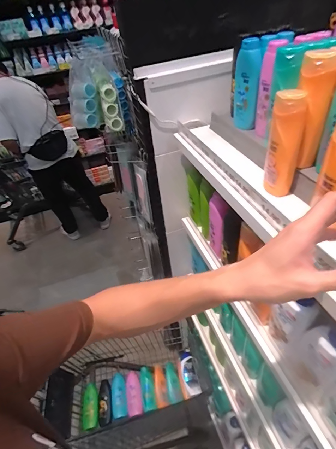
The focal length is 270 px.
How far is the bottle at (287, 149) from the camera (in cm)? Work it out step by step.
Edges: (293, 89), (277, 196)
True span ≈ 17.5 cm
Span in the image = sqrt((293 - 277)^2 + (196 - 89)^2) = 108 px
Distance from the camera = focal length * true span / span in the image = 270 * 17.5 / 108 = 43.8 cm
